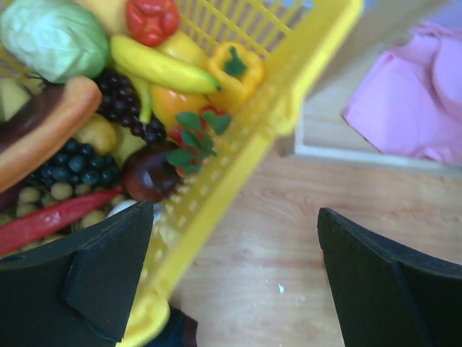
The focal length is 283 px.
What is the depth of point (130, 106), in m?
0.37
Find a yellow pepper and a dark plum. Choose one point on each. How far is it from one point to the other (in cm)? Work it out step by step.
Yellow pepper: at (235, 69), depth ≈ 34.0 cm
Dark plum: at (148, 174), depth ≈ 34.5 cm
Gap across the image ≈ 16.5 cm
Depth gap = 34.5 - 34.0 = 0.5 cm
Total distance = √(gap across the image² + depth gap²) = √(16.5² + 0.5²) = 16.5 cm
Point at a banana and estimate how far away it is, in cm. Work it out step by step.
Location: (159, 65)
Opposite edges: (110, 47), (213, 91)
Span in the image = √((213 - 110)² + (91 - 47)²) = 112 px
Actual span ≈ 13.5 cm
Depth = focal length × actual span / span in the image = 283 × 13.5 / 112 = 34.1 cm
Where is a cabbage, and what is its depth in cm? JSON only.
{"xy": [50, 36], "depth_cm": 27.7}
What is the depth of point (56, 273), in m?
0.07
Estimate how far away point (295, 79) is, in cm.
21.7
